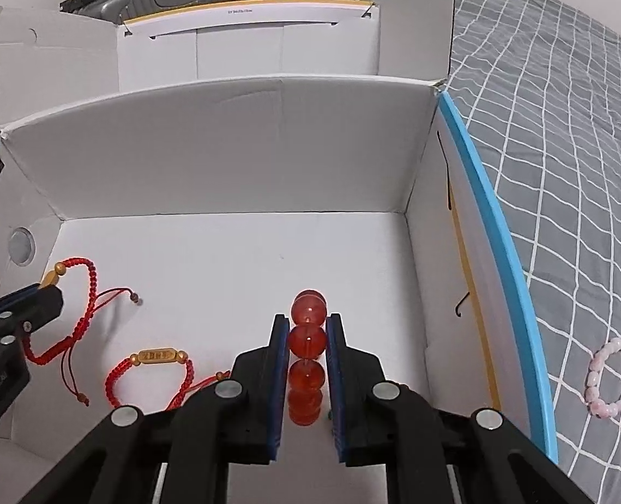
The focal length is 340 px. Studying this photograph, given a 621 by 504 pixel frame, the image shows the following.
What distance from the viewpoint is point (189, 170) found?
0.23m

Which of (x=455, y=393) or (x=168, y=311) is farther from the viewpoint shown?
(x=168, y=311)

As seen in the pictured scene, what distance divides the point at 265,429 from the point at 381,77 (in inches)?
7.19

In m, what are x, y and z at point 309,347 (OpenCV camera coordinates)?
(0.000, 0.034, 0.117)

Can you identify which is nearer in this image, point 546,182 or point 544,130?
point 546,182

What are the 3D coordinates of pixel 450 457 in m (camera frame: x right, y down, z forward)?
(0.031, 0.047, 0.061)

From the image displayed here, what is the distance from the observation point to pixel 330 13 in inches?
13.21

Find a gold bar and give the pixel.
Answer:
[157, 356]

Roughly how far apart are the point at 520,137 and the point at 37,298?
1.554 ft

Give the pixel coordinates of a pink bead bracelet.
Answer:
[613,379]

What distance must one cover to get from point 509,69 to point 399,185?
0.43m

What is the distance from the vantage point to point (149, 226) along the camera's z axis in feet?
0.88

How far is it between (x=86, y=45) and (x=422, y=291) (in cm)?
43.7

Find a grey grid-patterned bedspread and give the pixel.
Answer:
[602,161]

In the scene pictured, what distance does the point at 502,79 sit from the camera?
423mm

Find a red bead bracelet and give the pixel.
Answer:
[307,341]

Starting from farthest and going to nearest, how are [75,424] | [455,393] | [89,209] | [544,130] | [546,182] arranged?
1. [544,130]
2. [546,182]
3. [89,209]
4. [75,424]
5. [455,393]

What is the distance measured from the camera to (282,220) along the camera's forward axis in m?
0.27

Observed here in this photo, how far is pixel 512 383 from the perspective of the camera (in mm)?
102

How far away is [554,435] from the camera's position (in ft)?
0.26

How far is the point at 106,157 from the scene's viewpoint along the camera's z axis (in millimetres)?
214
